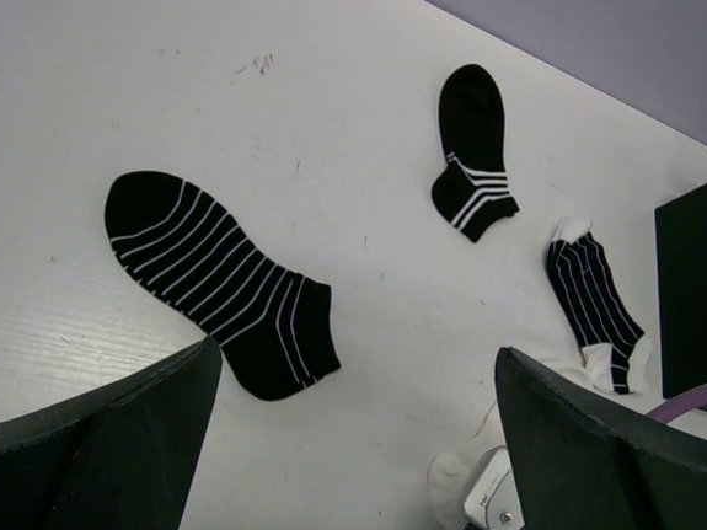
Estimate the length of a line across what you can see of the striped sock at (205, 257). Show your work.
True span: about 20.8 cm
Edge pixels: (122, 176), (324, 374)
Span in the image = sqrt((324 - 122)^2 + (374 - 176)^2) = 283 px
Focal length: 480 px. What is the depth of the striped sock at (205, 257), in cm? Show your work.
Distance from the camera = focal length * true span / span in the image = 480 * 20.8 / 283 = 35.3 cm
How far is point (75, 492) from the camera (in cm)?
7.9
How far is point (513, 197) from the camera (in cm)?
49.8
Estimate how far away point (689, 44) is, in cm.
55.1
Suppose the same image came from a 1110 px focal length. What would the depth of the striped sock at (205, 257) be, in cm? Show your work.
Distance from the camera = focal length * true span / span in the image = 1110 * 20.8 / 283 = 81.6 cm
